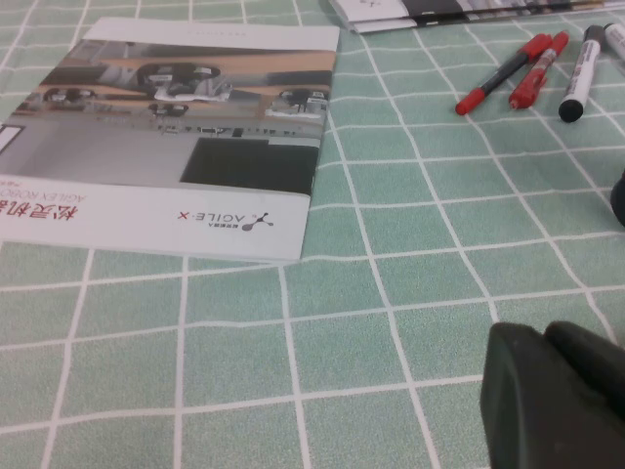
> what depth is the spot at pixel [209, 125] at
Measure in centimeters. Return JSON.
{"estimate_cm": 39.6}
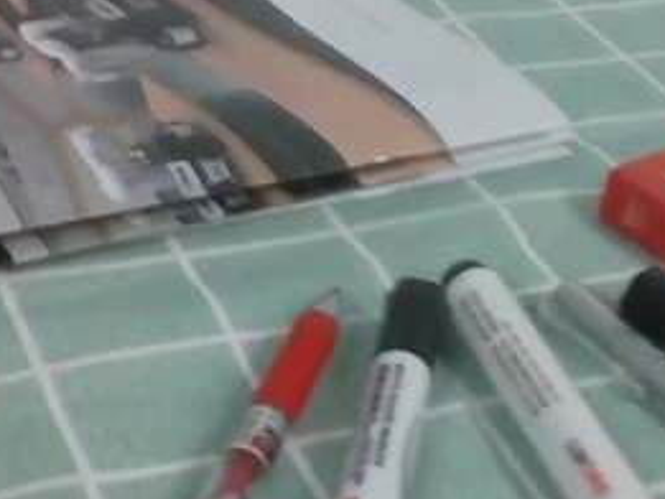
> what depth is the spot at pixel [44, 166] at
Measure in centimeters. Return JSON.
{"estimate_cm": 43.0}
